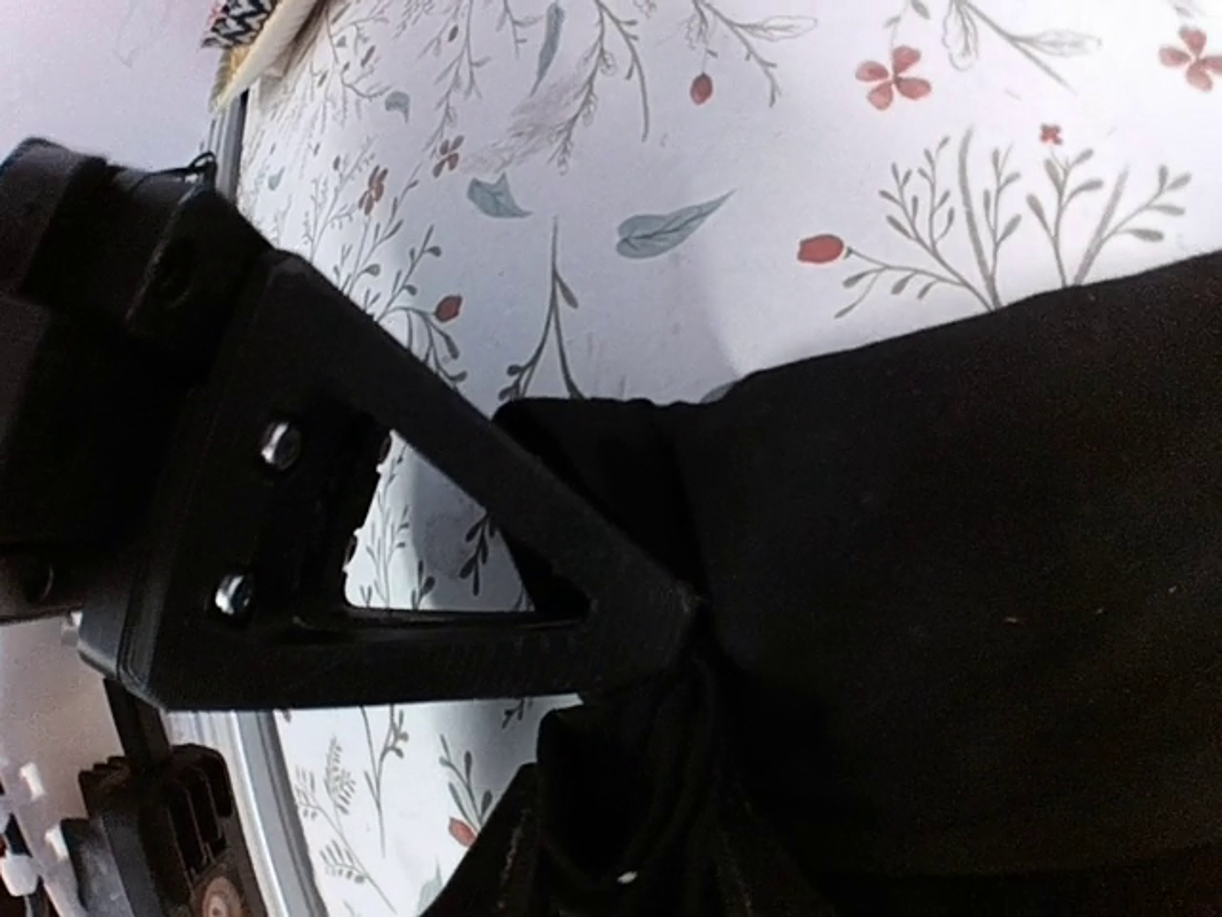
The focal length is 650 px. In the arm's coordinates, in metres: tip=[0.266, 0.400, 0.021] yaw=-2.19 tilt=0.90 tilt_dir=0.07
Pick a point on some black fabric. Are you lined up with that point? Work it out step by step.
Black fabric: pixel (948, 533)
Spot straight below the gripper: (634, 781)
Error right in the image: about 0.049 m
Error up in the image: about 0.036 m
Image right, in the arm's axes = (cos(yaw), sin(yaw)) = (cos(-2.19), sin(-2.19)) = (-0.580, -0.814)
Image up, in the arm's axes = (-sin(yaw), cos(yaw)) = (0.814, -0.580)
Move = error right * image right + error up * image up = 0.049 * (-0.580, -0.814) + 0.036 * (0.814, -0.580) = (0.001, -0.061) m
Goal = tip + move = (0.266, 0.400) + (0.001, -0.061) = (0.267, 0.339) m
Distance to move = sqrt(0.001^2 + (-0.061)^2) = 0.061 m
Lined up (within 0.02 m)? 0.061 >= 0.02, so no
